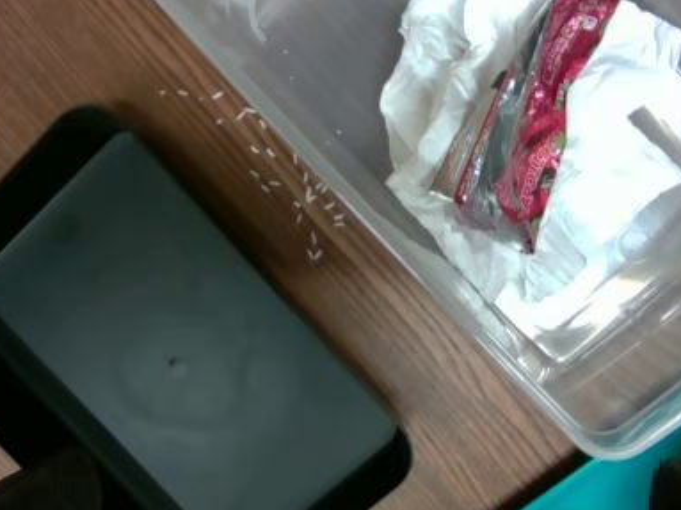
**What's the camera depth reading for the point at <427, 0>?**
0.304 m

**depth of the point at <680, 242>**
0.314 m

**I want to know how far the point at <381, 127> is from the camera.**
0.331 m

**Now determine: the point at <274, 397> or the point at <427, 31>, which is farther from the camera?**
The point at <274, 397>

